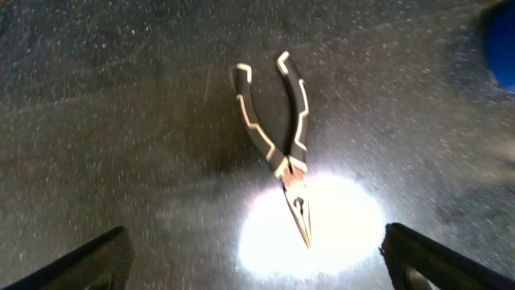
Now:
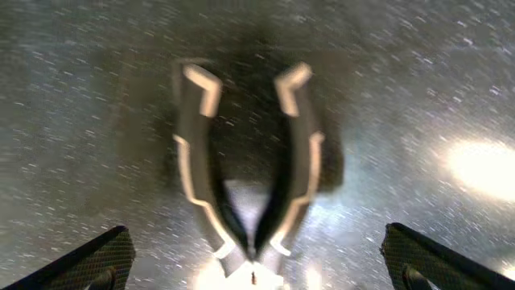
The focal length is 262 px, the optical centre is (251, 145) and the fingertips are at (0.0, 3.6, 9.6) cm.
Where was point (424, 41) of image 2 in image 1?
[340, 32]
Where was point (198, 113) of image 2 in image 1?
[246, 81]
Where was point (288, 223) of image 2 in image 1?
[300, 127]
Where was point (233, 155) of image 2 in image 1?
[265, 106]
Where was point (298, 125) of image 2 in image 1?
[291, 78]
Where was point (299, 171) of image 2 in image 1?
[298, 99]
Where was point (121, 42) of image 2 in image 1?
[205, 66]
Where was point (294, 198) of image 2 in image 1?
[299, 113]
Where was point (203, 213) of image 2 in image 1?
[256, 131]
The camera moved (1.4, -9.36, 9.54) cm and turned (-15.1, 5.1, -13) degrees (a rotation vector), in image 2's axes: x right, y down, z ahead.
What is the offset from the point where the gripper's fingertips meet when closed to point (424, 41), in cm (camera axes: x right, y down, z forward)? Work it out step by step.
Match in image 1: (340, 32)
Lens distortion: small
Corrected for the turn = (340, 32) rotated by (15.1, -5.1, 13) degrees = (360, -31)
Disparity in y = -31 − 41 = -72 px
Pixels from centre = -31 − 145 = -176 px
Depth = (focal length × move down − pixels from centre × move ahead) / disparity = (262 × (-9.36) − (-176) × 9.54) / (-72) = (-2452.32 − (-1679.04)) / (-72) = -773.28 / (-72) = 10.7 cm
Right of the camera = (x − centre x) × depth / focal length = (424 − 251) × 10.7 / 262 = 7.1 cm
Down from the camera = (y − centre y) × depth / focal length = (41 − 145) × 10.7 / 262 = -4.2 cm
From the fingertips = (right, down, depth) − fingertips = (7.1, -4.2, 10.7) − (0.0, 3.6, 9.6) = (7.1, -7.8, 1.1) cm
Between the fingers? no
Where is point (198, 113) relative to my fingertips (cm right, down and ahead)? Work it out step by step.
Match in image 1: (246, 81)
Lens distortion: small
Corrected for the turn = (246, 81) rotated by (15.1, -5.1, 13) degrees = (245, -1)
Disparity in y = -1 − 113 = -114 px
Pixels from centre = -1 − 145 = -146 px
Depth = (focal length × move down − pixels from centre × move ahead) / disparity = (262 × (-9.36) − (-146) × 9.54) / (-114) = (-2452.32 − (-1392.84)) / (-114) = -1059.48 / (-114) = 9.3 cm
Right of the camera = (x − centre x) × depth / focal length = (198 − 251) × 9.3 / 262 = -1.9 cm
Down from the camera = (y − centre y) × depth / focal length = (113 − 145) × 9.3 / 262 = -1.1 cm
From the fingertips = (right, down, depth) − fingertips = (-1.9, -1.1, 9.3) − (0.0, 3.6, 9.6) = (-1.9, -4.7, -0.3) cm
Between the fingers? no
